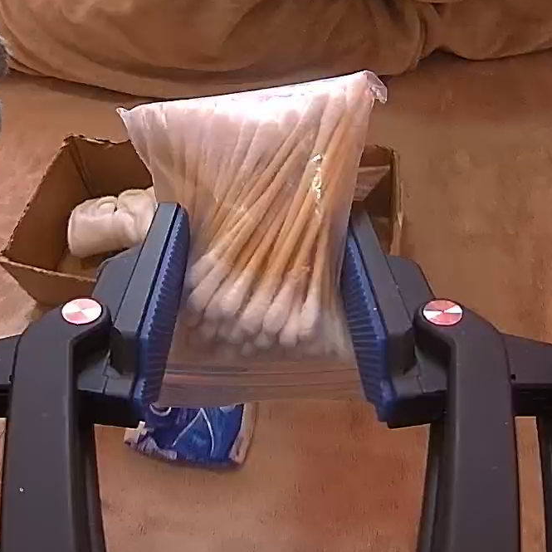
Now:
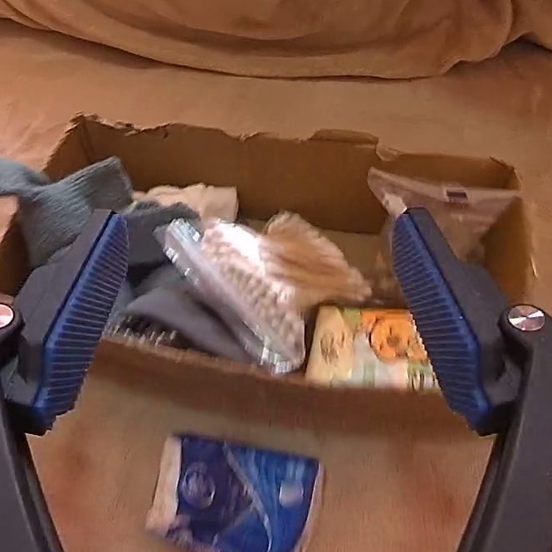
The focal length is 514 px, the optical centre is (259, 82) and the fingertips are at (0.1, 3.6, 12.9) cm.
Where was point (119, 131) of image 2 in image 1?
[100, 146]
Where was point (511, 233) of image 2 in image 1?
[386, 198]
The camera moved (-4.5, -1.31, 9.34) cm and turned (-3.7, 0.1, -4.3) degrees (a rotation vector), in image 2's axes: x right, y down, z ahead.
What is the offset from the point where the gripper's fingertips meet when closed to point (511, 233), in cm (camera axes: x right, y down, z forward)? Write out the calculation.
Match in image 1: (386, 198)
Lens distortion: too large to triangulate
Depth by eye: about 22.0 cm
Right of the camera: about 12.2 cm
Down from the camera: about 7.3 cm
From the fingertips = (right, down, depth) - fingertips = (12.2, 7.3, 22.0) - (0.1, 3.6, 12.9) = (12.1, 3.7, 9.1) cm
Between the fingers? no
